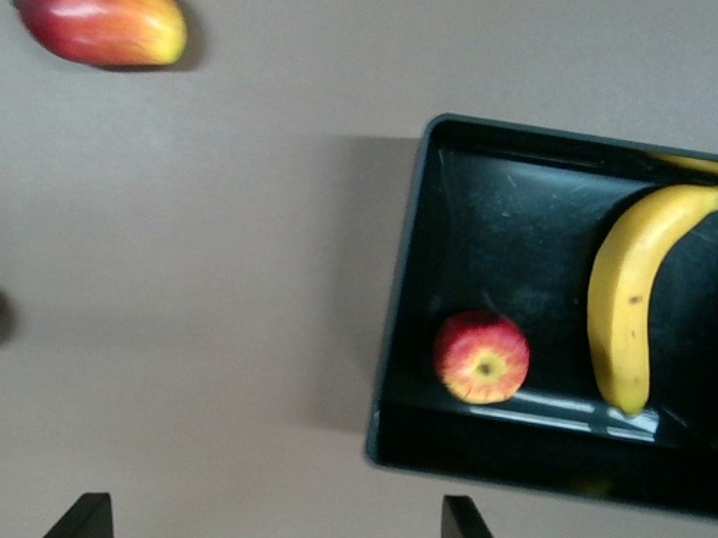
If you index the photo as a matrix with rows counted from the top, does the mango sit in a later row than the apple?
no
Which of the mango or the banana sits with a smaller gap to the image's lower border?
the banana
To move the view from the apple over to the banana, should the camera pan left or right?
right
